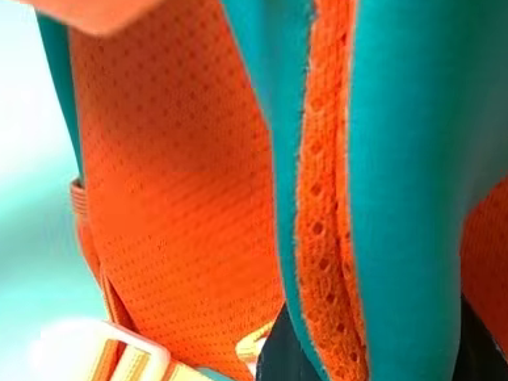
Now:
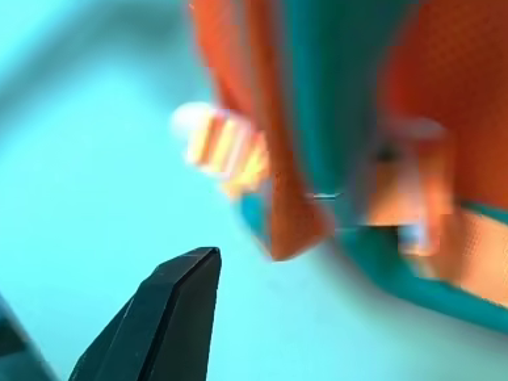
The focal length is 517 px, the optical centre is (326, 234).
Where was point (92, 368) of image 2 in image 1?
on the gripper
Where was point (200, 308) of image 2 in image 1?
on the gripper
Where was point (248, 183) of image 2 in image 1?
out of view
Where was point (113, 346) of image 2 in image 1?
on the gripper
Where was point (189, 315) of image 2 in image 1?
on the gripper
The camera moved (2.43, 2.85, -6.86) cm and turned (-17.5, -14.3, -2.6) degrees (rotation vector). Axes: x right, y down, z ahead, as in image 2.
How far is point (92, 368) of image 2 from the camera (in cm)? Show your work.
Same point in image 1: it moves with the camera, so can't triangulate
Estimated depth ≈ 8.7 cm
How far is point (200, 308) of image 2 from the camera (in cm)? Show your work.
Same point in image 1: it moves with the camera, so can't triangulate
Estimated depth ≈ 11.6 cm
